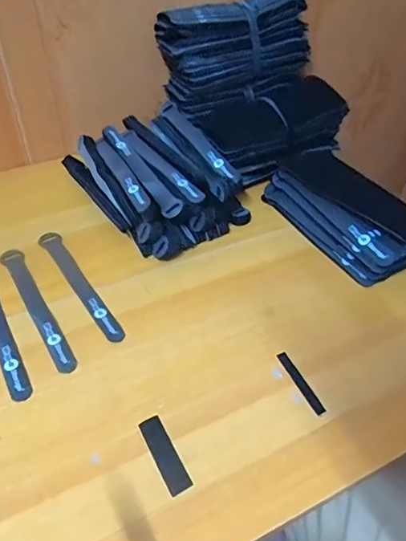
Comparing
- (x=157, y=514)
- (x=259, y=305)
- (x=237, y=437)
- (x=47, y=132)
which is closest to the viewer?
(x=157, y=514)

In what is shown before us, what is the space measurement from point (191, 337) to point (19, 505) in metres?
0.211

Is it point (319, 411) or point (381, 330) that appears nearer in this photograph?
point (319, 411)

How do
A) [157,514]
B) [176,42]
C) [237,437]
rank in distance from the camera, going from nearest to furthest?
[157,514] → [237,437] → [176,42]

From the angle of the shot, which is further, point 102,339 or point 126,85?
point 126,85

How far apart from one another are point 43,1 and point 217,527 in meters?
0.630

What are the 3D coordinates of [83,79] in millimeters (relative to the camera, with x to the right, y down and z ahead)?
(-174, -280, 675)

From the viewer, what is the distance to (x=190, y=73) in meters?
0.636

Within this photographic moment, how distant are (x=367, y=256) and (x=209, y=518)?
0.319 meters

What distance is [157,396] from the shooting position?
0.439 m

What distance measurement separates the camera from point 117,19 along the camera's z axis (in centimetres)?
64.6

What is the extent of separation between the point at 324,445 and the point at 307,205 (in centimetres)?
29.9

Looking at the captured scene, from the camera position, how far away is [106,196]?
1.922 ft

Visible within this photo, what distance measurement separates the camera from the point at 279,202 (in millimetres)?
629

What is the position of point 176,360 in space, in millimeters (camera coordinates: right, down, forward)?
(-26, 90, 469)

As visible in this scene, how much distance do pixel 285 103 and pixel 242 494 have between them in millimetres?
526

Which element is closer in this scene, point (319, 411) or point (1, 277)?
point (319, 411)

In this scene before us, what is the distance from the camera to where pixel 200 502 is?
1.229 ft

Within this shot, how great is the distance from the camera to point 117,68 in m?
0.686

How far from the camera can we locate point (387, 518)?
1.356ft

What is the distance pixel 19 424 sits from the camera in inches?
16.59

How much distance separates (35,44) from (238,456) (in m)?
0.572

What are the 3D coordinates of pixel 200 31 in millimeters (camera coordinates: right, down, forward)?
(-3, -321, 618)
